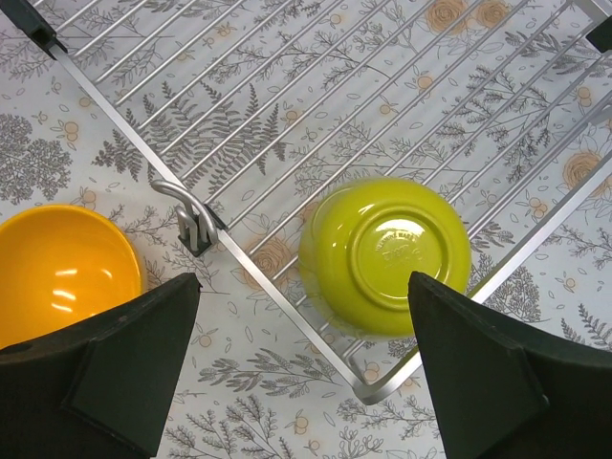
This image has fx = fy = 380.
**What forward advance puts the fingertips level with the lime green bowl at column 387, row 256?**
43 mm

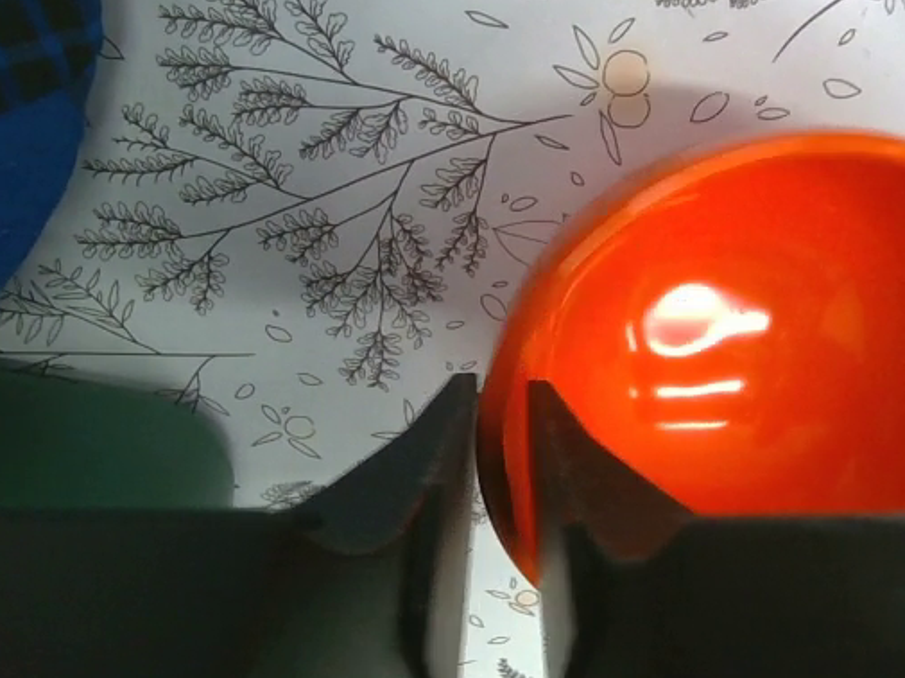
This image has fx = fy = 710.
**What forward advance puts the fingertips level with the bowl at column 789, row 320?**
15 mm

